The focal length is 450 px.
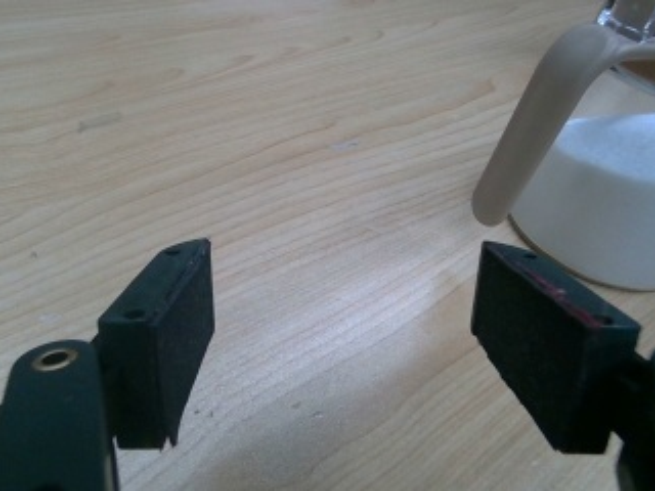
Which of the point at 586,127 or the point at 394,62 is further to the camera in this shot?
the point at 394,62

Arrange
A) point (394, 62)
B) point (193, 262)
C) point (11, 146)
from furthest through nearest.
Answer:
point (394, 62), point (11, 146), point (193, 262)

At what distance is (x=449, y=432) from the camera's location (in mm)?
134

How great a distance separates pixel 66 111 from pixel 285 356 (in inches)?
7.17

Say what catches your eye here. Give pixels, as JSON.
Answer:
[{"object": "clear glass jar", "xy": [631, 193]}]

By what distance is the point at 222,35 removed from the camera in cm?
31.2

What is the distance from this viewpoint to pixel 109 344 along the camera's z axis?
2.59 inches

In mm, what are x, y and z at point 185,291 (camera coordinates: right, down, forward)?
(-26, 8, 79)

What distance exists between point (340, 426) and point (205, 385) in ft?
0.14

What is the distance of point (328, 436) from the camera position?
0.13m

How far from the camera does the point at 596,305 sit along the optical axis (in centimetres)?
7.4

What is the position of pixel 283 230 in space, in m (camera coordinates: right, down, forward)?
(-0.019, -0.006, 0.184)

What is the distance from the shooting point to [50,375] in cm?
5.9

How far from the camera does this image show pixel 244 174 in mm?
206

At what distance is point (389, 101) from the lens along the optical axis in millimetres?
274

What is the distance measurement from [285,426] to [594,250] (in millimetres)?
135

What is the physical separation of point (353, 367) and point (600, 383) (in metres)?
0.08

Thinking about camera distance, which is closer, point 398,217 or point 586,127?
point 586,127
